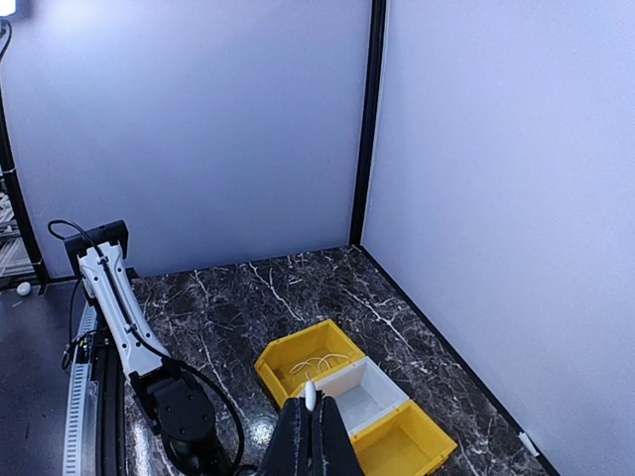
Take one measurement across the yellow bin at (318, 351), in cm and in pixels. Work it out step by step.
Real size ≈ 18.2 cm
Edge pixels: (264, 382), (344, 333)
Apparent size = √((344 − 264)² + (382 − 333)²) = 94 px
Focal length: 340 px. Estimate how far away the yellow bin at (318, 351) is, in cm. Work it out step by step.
Depth = focal length × real size / apparent size = 340 × 18.2 / 94 = 65.8 cm
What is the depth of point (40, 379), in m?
0.538
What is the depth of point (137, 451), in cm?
46.2
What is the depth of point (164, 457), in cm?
46.4
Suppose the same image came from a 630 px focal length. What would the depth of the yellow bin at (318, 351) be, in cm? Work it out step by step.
Depth = focal length × real size / apparent size = 630 × 18.2 / 94 = 122.0 cm
